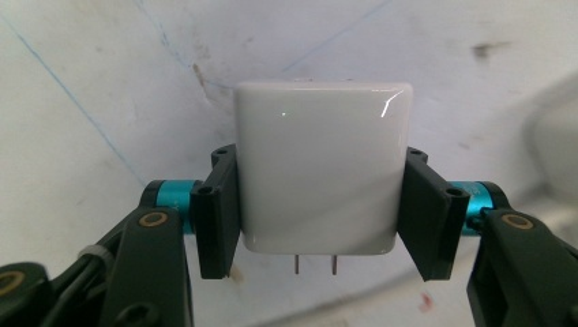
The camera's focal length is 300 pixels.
<question>How far is the spot at x=423, y=300 from me, looking through this camera, in centimetres?</question>
<answer>Roughly 16.5 cm</answer>
<question>the depth at the spot at x=262, y=275, in centimetres?</question>
<answer>Roughly 16.1 cm</answer>
<question>Looking at this photo, what's the depth of the spot at x=451, y=113, in centimetres?</question>
<answer>Roughly 13.6 cm</answer>
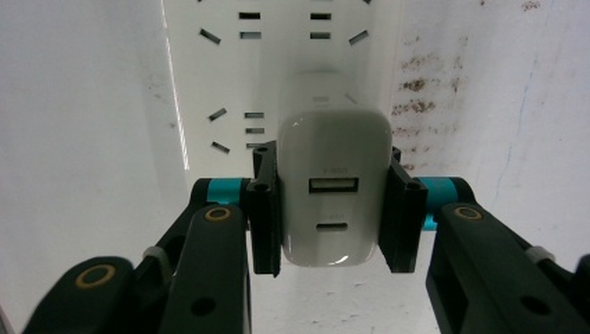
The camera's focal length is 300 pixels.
<question>How far is the spot at x=263, y=258 from me, looking through this camera, in centimetres?</question>
<answer>Roughly 8.8 cm</answer>
<question>the depth at the spot at x=238, y=230, in centimetres?</question>
<answer>Roughly 6.8 cm</answer>
<question>Looking at this photo, what's the depth of the charger at x=333, y=199, in centimetres?</question>
<answer>Roughly 9.3 cm</answer>
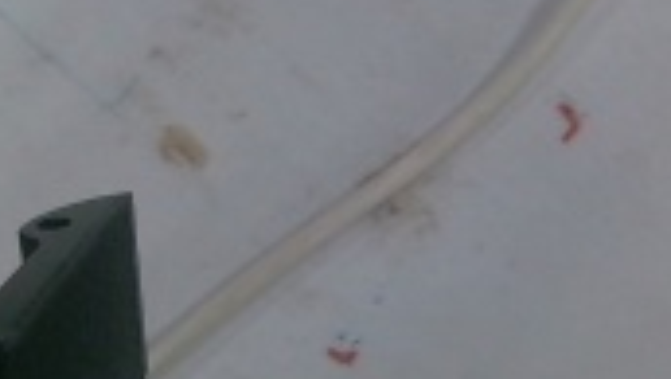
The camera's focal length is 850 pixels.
<question>How far is the spot at x=637, y=220 from me, looking through this camera, in centimetres?</question>
<answer>Roughly 24.5 cm</answer>
<question>the depth at the spot at x=208, y=248, in centimetres?</question>
<answer>Roughly 25.7 cm</answer>
<question>Looking at this photo, what's the depth of the spot at x=9, y=41, in centimetres?</question>
<answer>Roughly 25.3 cm</answer>
